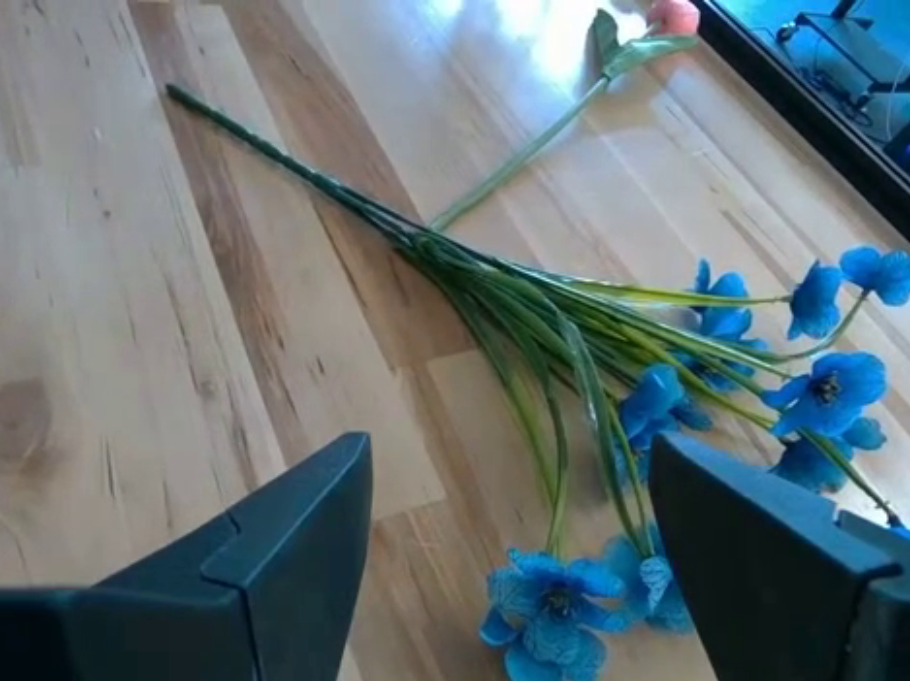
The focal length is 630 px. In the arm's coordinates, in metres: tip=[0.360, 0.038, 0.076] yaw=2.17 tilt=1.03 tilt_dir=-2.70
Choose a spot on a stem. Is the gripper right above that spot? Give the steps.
Stem: pixel (511, 167)
Going straight down, the gripper lands at: (415, 602)
Offset right in the image ≈ 0.037 m
Offset up in the image ≈ 0.212 m
Image right, in the arm's axes = (cos(yaw), sin(yaw)) = (cos(2.17), sin(2.17)) = (-0.564, 0.826)
Image up, in the arm's axes = (-sin(yaw), cos(yaw)) = (-0.826, -0.564)
Move = offset right × image right + offset up × image up = 0.037 × (-0.564, 0.826) + 0.212 × (-0.826, -0.564) = (-0.196, -0.089) m
Target = tip + move = (0.360, 0.038) + (-0.196, -0.089) = (0.164, -0.051) m
Distance to move = √((-0.196)² + (-0.089)²) = 0.215 m
Lined up (within 0.02 m)? 0.215 ≥ 0.02, so no
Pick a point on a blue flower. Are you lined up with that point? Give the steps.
Blue flower: pixel (821, 400)
Going straight down, the gripper lands at: (415, 602)
Offset right in the image ≈ 0.110 m
Offset up in the image ≈ 0.053 m
Image right, in the arm's axes = (cos(yaw), sin(yaw)) = (cos(2.17), sin(2.17)) = (-0.564, 0.826)
Image up, in the arm's axes = (-sin(yaw), cos(yaw)) = (-0.826, -0.564)
Move = offset right × image right + offset up × image up = 0.110 × (-0.564, 0.826) + 0.053 × (-0.826, -0.564) = (-0.106, 0.061) m
Target = tip + move = (0.360, 0.038) + (-0.106, 0.061) = (0.254, 0.099) m
Distance to move = √((-0.106)² + 0.061²) = 0.122 m
Lined up (within 0.02 m)? 0.122 ≥ 0.02, so no
